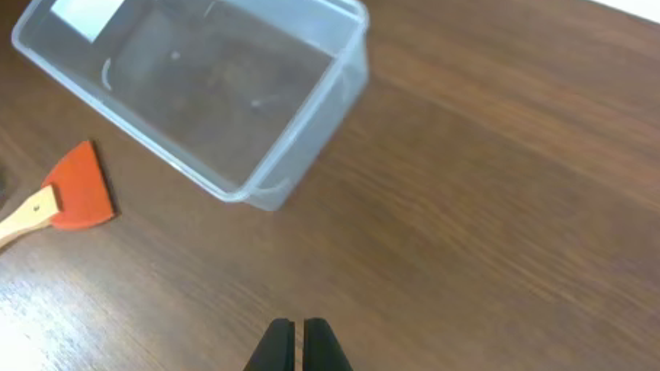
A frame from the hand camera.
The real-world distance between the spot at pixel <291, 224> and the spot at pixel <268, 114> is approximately 116 mm.
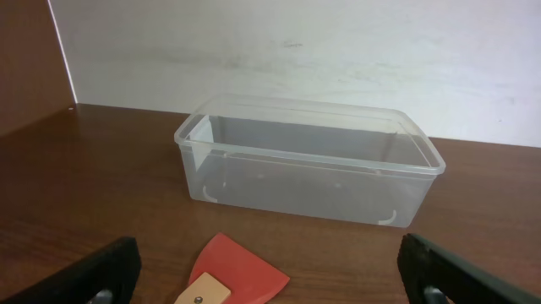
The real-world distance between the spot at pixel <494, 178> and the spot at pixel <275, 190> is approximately 402 mm.
